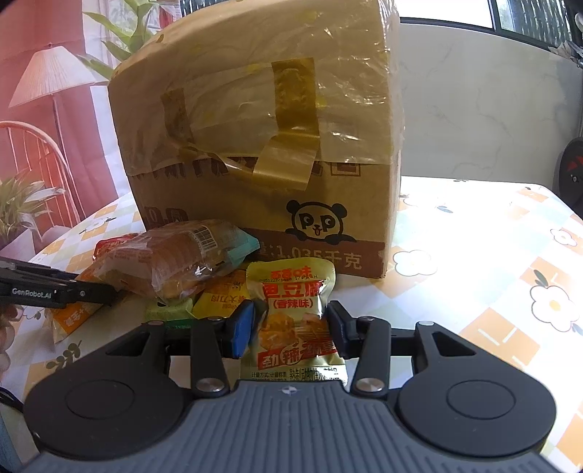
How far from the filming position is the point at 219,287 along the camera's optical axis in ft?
0.686

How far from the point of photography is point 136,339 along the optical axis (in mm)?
76

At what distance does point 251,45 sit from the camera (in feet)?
0.484

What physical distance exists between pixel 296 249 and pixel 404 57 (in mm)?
1350

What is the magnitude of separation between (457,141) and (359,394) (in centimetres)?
152.7

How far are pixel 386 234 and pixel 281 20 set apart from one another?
0.165m

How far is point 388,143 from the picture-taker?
0.154m

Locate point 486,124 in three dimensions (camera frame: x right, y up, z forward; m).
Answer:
(1.041, 0.612, 1.063)

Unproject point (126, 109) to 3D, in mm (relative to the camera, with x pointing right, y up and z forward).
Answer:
(-170, 137, 223)

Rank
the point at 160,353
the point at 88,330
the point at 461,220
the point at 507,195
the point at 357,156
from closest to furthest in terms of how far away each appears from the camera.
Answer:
the point at 160,353 → the point at 357,156 → the point at 88,330 → the point at 461,220 → the point at 507,195

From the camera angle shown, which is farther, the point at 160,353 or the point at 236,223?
the point at 236,223

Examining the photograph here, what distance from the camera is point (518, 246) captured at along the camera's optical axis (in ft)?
0.690

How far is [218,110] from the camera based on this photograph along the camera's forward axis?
184mm

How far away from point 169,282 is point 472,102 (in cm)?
152.9

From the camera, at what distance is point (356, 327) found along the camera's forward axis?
0.098 meters

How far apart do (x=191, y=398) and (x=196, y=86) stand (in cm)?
20.8

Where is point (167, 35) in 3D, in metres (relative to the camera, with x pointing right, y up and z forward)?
(-0.104, 0.175, 0.165)

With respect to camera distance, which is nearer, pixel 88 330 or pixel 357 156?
pixel 357 156

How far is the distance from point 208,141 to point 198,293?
0.398 ft

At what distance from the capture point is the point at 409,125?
4.007ft

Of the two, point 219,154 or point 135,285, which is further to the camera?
point 219,154

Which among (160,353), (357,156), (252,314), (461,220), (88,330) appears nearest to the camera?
(160,353)

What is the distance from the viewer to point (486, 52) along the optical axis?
0.855m
